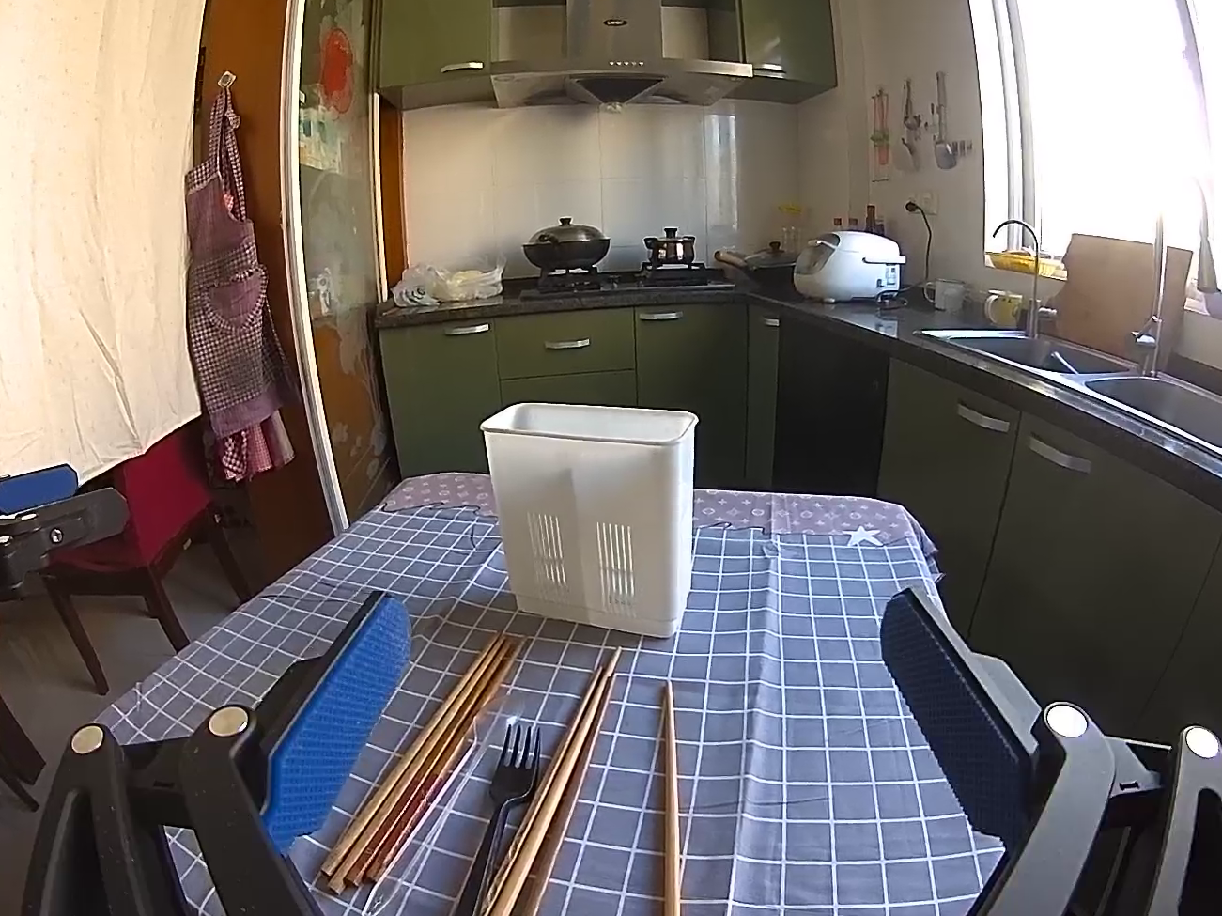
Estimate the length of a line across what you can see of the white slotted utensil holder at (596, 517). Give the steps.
Physical size: about 16.3 cm
Edges: (581, 624), (590, 406)
Size in the image = sqrt((590 - 581)^2 + (624 - 406)^2) = 218 px
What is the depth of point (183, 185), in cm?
99.0
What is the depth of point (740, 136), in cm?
223.7
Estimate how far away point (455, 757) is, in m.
0.297
